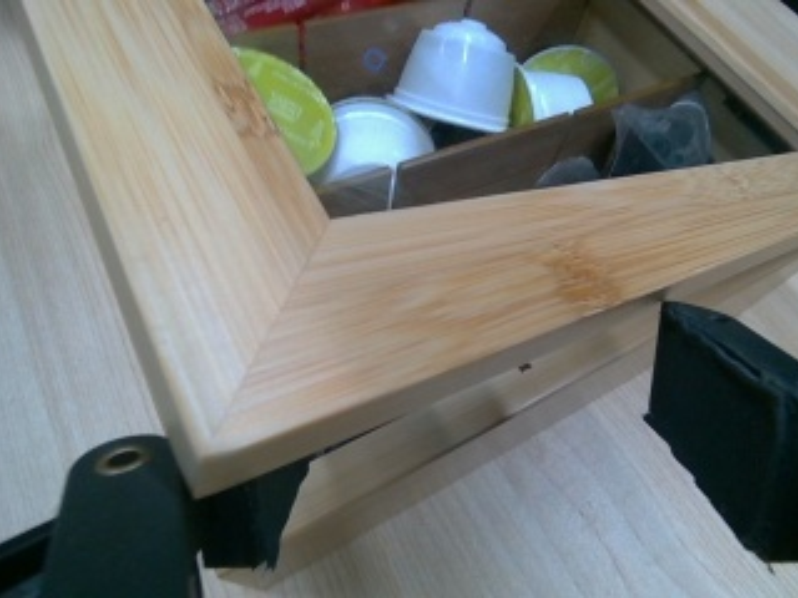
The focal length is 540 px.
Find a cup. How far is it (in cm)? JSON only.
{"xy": [457, 75], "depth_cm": 19.5}
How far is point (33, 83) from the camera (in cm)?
24.6
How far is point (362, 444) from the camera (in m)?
0.10
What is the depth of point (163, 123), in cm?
7.7
